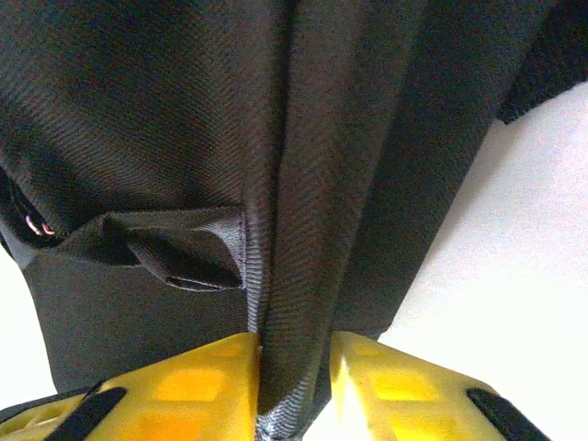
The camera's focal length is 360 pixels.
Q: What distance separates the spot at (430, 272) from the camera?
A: 12.7 cm
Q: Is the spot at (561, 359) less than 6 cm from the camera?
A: Nope
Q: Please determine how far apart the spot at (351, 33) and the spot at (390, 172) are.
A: 4.7 cm
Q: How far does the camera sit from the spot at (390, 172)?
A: 10.5 cm
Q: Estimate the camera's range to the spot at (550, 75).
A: 8.8 cm
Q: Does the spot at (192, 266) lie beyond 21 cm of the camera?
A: Nope
